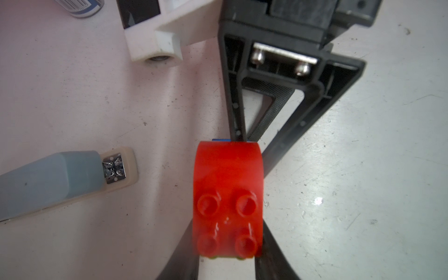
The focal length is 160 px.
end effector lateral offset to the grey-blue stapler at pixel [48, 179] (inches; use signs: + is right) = -5.1
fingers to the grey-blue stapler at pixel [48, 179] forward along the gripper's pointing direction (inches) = 1.1
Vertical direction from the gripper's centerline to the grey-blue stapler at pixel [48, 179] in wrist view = up
